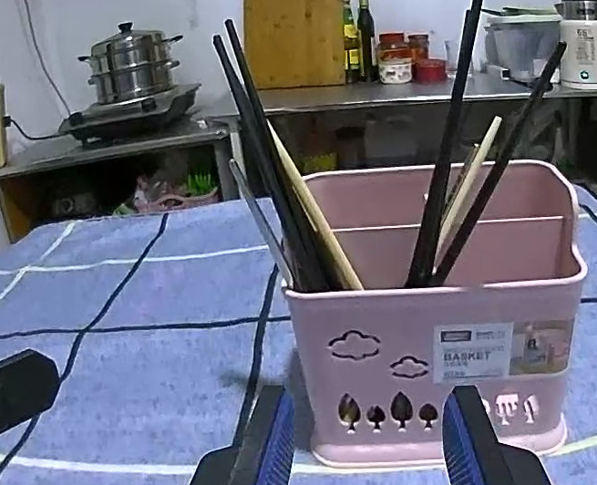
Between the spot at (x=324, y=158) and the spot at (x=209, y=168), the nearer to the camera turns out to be the spot at (x=209, y=168).
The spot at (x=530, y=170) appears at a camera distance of 305 mm.
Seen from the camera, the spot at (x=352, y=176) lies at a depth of 327 mm.
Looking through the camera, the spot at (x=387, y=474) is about 281 mm away.
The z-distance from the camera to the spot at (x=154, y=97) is 1453 mm.
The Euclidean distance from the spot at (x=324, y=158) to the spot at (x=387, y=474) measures 1452 mm.
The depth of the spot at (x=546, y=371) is 255 mm.
